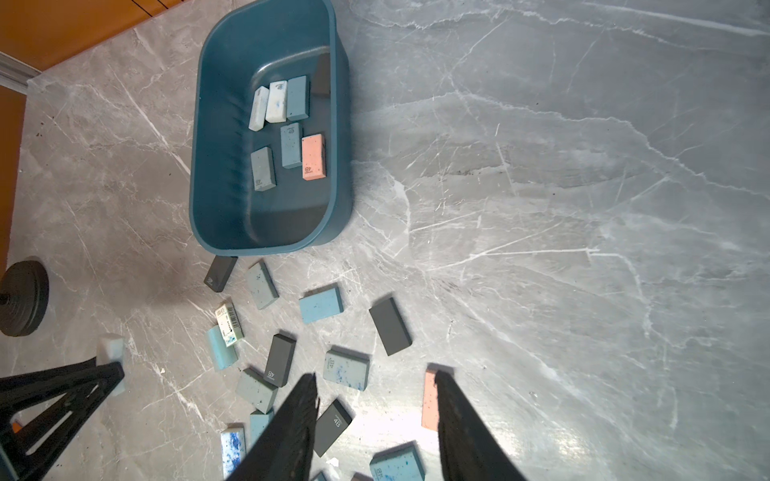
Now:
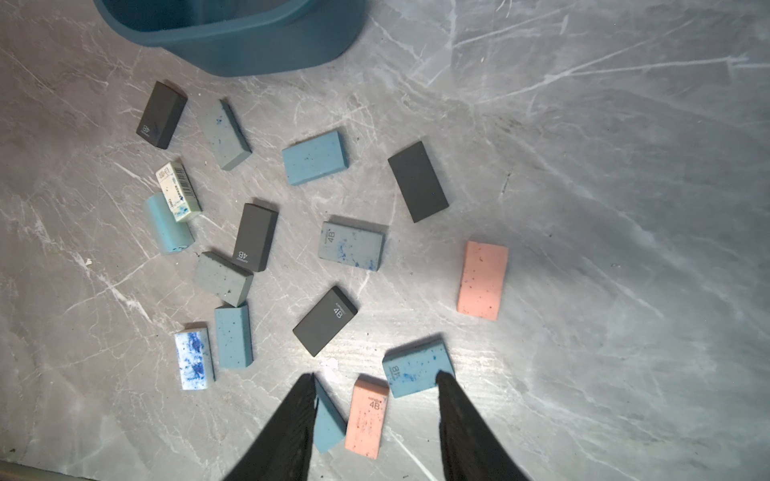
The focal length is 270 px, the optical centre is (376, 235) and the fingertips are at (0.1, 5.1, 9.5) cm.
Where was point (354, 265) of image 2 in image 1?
[348, 385]
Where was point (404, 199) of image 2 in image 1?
[381, 339]
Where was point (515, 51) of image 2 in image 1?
[449, 237]
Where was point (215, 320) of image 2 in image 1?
[250, 423]
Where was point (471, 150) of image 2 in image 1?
[425, 303]
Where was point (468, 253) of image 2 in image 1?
[426, 381]
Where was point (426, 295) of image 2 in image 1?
[400, 409]
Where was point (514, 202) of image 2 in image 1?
[457, 341]
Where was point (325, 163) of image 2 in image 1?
[327, 310]
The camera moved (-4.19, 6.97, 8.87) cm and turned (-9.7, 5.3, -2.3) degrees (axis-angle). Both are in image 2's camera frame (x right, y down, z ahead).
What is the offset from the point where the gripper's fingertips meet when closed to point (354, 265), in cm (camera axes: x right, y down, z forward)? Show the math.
In image 1: (348, 385)
Lens distortion: small, but non-square pixels can throw off triangulation
Estimated depth ≈ 18.8 cm
Right of the camera = (x − centre x) × depth ÷ focal length = (354 − 376) × 18.8 ÷ 270 = -1.5 cm
Down from the camera = (y − centre y) × depth ÷ focal length = (265 − 235) × 18.8 ÷ 270 = 2.1 cm
From the fingertips = (right, down, depth) − fingertips = (-1.5, 2.1, 18.8) − (0.1, 5.1, 9.5) = (-1.6, -3.0, 9.3) cm
Between the fingers? no
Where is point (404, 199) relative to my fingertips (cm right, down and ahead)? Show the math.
In image 1: (381, 339)
Lens distortion: small, but non-square pixels can throw off triangulation
Estimated depth ≈ 18.0 cm
Right of the camera ≈ 1.9 cm
Down from the camera ≈ -2.2 cm
From the fingertips = (right, down, depth) − fingertips = (1.9, -2.2, 18.0) − (0.1, 5.1, 9.5) = (1.8, -7.3, 8.5) cm
Between the fingers? no
